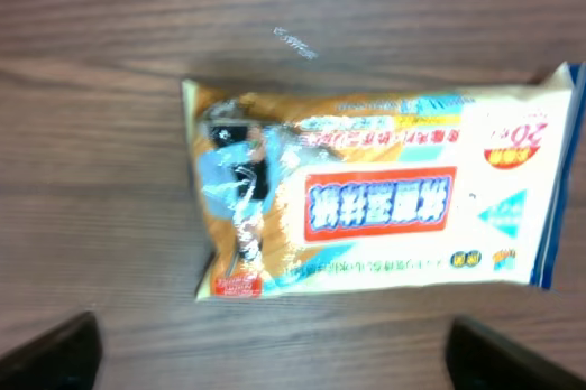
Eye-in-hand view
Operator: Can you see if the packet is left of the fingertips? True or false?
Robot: false
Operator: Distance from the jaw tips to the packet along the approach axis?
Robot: 10.9 cm
